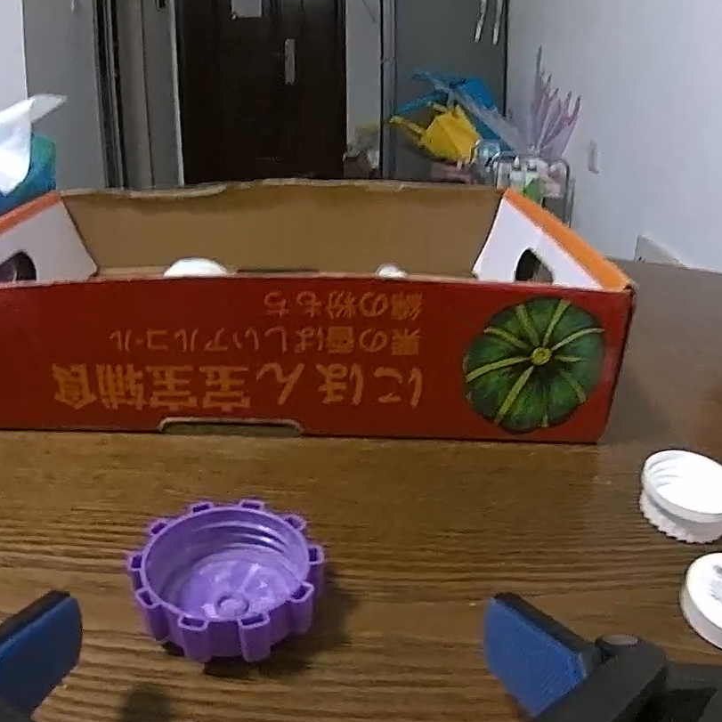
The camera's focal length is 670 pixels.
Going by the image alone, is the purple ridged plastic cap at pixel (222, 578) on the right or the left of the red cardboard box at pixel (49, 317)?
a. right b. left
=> a
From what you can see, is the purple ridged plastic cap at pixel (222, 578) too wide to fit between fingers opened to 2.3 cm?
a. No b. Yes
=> b
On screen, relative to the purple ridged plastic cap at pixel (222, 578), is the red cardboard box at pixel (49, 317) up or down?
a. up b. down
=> a
